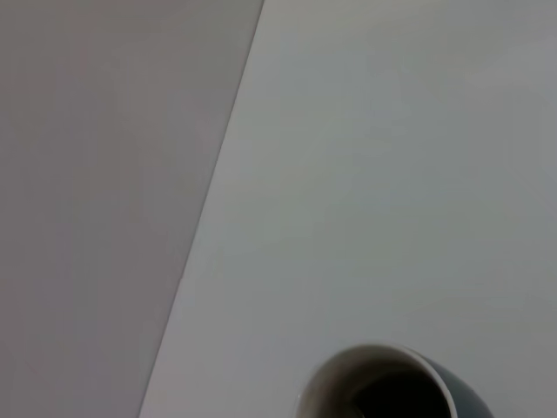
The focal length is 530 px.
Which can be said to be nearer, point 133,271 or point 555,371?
point 555,371

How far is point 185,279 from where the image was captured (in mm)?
478

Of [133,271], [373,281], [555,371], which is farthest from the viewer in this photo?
[133,271]

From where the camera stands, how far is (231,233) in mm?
472

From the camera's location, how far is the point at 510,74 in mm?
397

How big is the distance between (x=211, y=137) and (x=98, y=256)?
6.74 inches

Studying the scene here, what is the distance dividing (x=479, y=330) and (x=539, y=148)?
0.13 metres

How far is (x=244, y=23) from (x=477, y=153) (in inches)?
12.20

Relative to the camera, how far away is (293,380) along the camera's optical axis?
0.38 metres

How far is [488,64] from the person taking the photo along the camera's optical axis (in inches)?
16.15

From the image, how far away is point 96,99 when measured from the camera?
0.42 meters

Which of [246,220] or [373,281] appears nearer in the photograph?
[373,281]

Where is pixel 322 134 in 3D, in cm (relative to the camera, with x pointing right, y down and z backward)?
(4.4, -6.8, -46.9)

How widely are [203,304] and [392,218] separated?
0.579ft

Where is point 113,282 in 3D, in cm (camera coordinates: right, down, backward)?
(-12.7, 5.7, -42.5)

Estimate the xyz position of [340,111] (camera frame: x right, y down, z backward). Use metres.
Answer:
(0.060, -0.088, -0.470)

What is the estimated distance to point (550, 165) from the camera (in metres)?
0.35

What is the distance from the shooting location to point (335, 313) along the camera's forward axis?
0.38 metres

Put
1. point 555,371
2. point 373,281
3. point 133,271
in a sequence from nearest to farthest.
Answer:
1. point 555,371
2. point 373,281
3. point 133,271

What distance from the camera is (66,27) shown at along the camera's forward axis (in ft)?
1.31

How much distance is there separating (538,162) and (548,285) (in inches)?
3.38

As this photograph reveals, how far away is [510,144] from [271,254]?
19.6 centimetres
